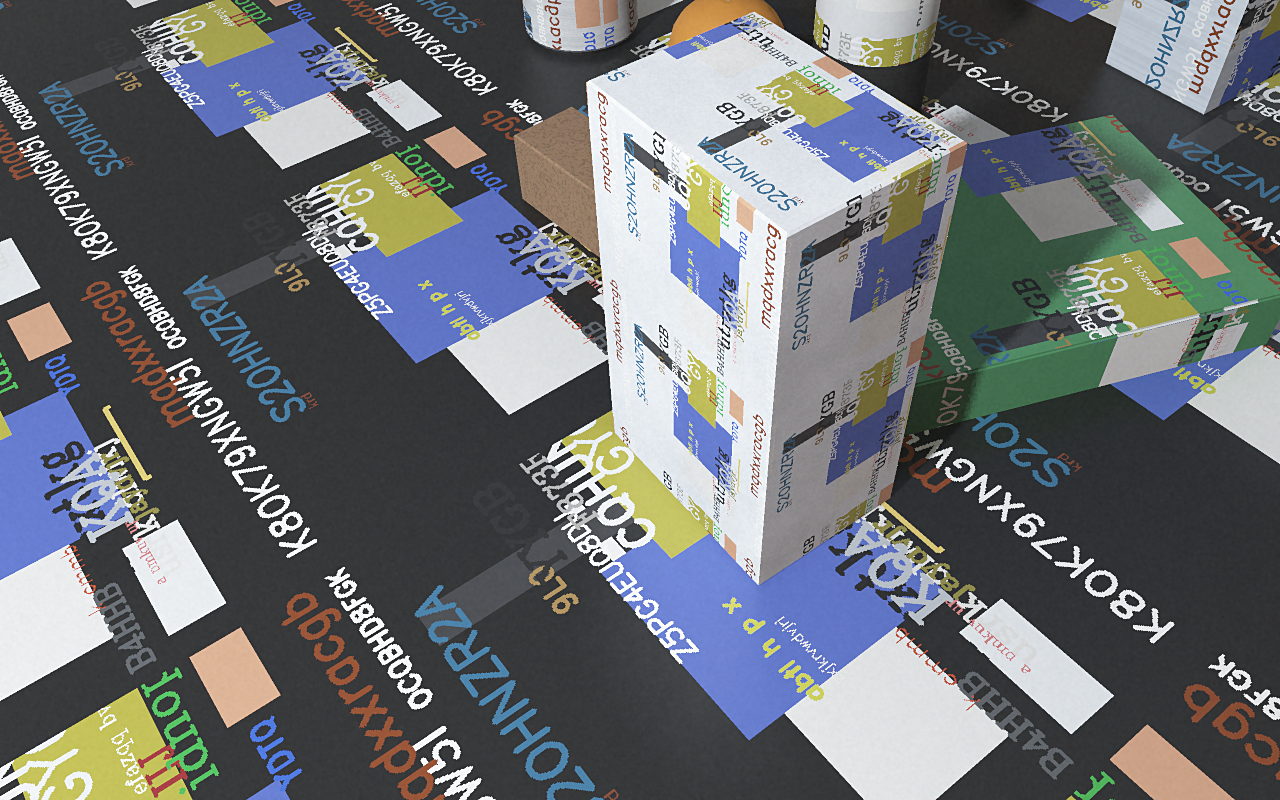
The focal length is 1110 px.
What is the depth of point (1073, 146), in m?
0.513
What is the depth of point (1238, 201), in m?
0.529
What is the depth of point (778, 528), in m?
0.376
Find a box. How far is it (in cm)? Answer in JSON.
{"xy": [766, 279], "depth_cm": 29.4}
